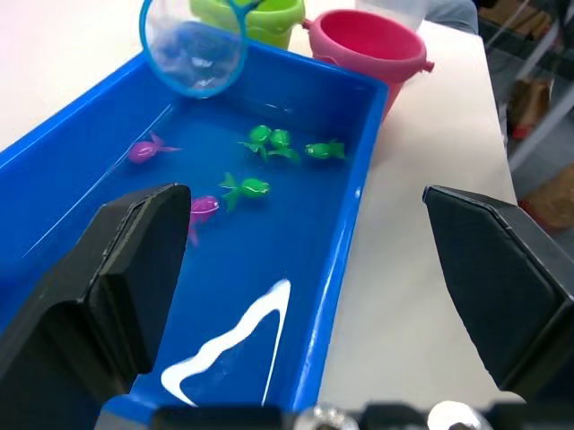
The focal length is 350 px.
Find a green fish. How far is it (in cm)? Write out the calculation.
Pixel: (329, 150)
Endpoints: (305, 149), (343, 149)
Size in pixels = 343 - 305 = 38 px
True size ≈ 3.2 cm
Depth = focal length * true size / size in pixels = 350 * 3.2 / 38 = 29.5 cm
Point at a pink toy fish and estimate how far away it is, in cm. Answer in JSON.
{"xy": [144, 150], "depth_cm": 25.0}
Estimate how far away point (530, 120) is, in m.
1.594
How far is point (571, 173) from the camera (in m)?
1.073
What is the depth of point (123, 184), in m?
0.237
